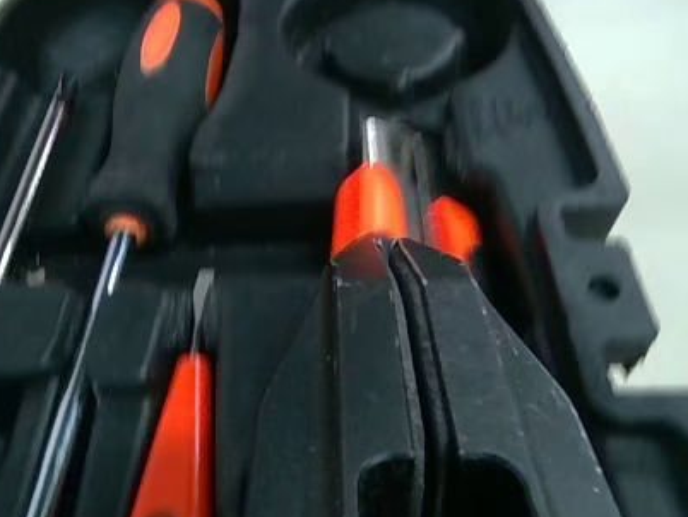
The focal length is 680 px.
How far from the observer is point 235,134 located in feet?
0.479

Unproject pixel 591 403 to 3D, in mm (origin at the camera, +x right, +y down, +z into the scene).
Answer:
(37, 22, 103)

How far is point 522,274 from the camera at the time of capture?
0.121 meters

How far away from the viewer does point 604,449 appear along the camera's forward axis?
10.2 centimetres

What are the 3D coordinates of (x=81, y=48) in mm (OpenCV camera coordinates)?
(-70, -56, 177)

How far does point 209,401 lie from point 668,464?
2.79 inches

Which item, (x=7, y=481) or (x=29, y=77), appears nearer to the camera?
(x=7, y=481)

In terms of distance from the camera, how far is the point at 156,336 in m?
0.117

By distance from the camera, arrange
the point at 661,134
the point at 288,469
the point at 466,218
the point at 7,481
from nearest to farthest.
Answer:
the point at 288,469 < the point at 7,481 < the point at 466,218 < the point at 661,134

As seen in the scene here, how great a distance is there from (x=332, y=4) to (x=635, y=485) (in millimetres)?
137

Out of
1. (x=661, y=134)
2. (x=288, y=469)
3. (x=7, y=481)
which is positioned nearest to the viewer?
(x=288, y=469)

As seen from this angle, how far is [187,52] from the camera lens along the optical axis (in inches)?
6.46

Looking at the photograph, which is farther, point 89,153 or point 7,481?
point 89,153

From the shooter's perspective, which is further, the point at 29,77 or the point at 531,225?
the point at 29,77

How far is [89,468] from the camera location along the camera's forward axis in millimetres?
108

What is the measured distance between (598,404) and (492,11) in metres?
0.108

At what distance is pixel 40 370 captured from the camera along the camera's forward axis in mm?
115

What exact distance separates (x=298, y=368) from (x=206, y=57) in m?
0.119

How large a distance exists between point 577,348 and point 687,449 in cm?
2.0

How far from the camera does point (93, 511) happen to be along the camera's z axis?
0.342 ft

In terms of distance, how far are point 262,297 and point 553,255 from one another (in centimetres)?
5.1

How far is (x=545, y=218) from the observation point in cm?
12.2

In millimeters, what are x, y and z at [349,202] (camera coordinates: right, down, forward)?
(1, -10, 123)
